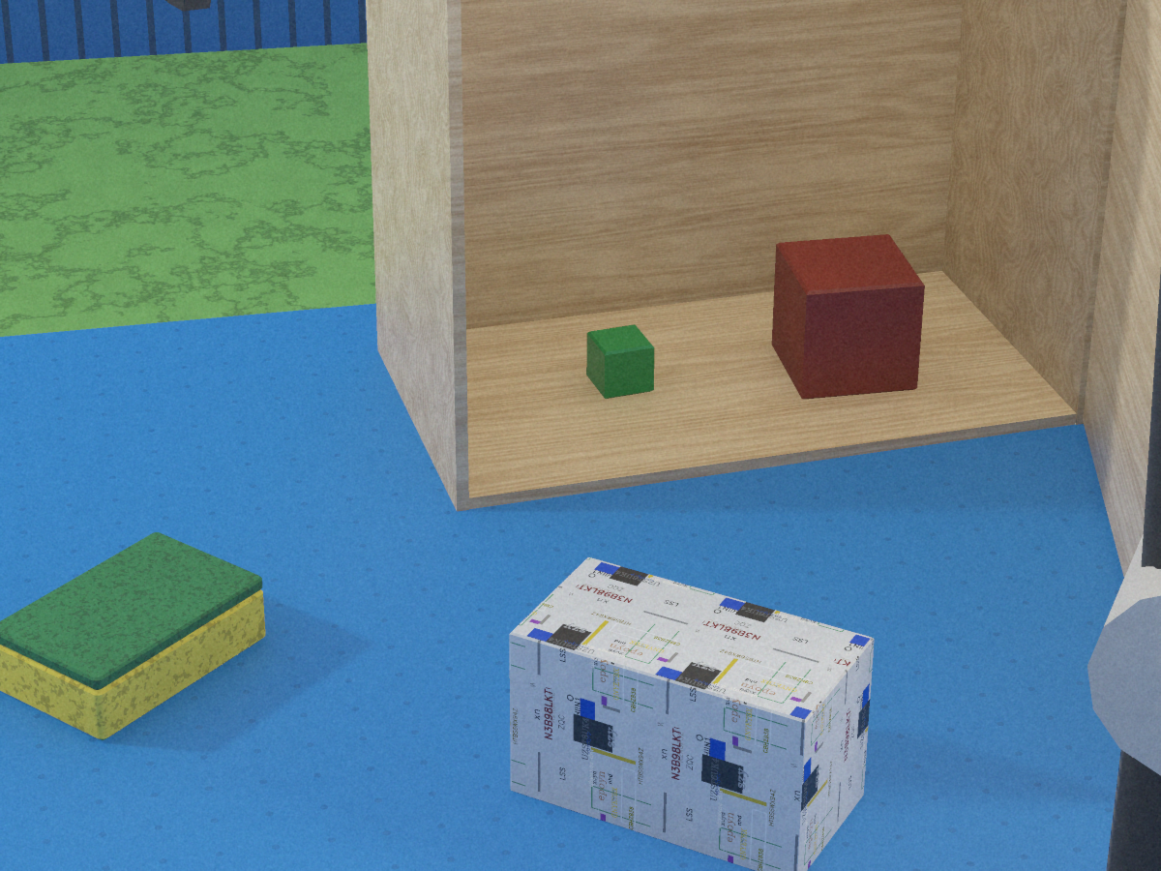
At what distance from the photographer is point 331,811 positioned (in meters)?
1.082

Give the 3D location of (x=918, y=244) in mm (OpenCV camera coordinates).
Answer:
(185, -105, 1496)

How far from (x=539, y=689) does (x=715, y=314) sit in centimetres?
43.9

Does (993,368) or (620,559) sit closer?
(620,559)

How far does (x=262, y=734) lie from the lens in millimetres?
1128

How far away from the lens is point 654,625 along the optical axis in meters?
1.062

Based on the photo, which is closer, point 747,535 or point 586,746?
point 586,746

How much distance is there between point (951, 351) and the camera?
1422 millimetres

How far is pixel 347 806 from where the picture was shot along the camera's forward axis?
1.084 metres

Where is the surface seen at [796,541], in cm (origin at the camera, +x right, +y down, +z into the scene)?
(10.0, 4.9, 126.5)

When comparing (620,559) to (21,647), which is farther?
(620,559)

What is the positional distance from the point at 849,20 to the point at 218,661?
1.637 ft

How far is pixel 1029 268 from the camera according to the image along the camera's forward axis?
54.93 inches

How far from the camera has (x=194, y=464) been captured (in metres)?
1.326

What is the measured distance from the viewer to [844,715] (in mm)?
1045

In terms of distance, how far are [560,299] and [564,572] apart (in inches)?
9.80

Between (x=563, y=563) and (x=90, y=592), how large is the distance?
0.218 m
